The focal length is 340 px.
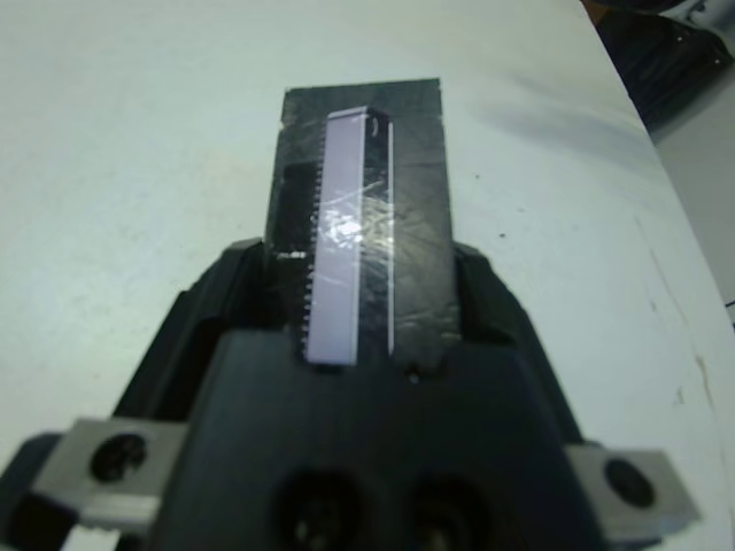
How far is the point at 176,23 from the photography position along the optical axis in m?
0.214

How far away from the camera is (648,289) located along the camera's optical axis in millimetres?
194

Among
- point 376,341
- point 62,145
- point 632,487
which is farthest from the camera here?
point 62,145

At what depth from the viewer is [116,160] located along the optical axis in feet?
0.480

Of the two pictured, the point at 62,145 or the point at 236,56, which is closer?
the point at 62,145

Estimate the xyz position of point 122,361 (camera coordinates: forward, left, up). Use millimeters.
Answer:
(106, 72, -26)

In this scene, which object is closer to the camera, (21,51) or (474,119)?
(21,51)

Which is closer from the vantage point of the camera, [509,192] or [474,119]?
[509,192]

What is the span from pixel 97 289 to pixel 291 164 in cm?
7.9

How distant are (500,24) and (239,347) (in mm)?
471

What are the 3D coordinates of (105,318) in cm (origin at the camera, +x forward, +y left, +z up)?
(11.2, 8.1, -1.3)

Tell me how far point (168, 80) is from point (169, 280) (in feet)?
0.417

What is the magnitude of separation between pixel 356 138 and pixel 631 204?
23.9cm

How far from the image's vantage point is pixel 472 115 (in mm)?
248

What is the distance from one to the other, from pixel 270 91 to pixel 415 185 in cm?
14.7

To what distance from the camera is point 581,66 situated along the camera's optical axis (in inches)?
14.66

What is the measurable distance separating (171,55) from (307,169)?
15.8 cm

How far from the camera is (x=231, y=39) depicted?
22.0 cm

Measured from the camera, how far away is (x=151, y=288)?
0.121 m

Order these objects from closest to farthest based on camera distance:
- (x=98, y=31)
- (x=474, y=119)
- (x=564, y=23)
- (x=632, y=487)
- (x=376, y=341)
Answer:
(x=632, y=487)
(x=376, y=341)
(x=98, y=31)
(x=474, y=119)
(x=564, y=23)

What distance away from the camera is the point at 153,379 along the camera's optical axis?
0.213 ft

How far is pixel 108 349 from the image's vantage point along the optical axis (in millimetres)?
107

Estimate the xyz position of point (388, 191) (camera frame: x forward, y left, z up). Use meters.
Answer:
(0.100, -0.011, 0.026)
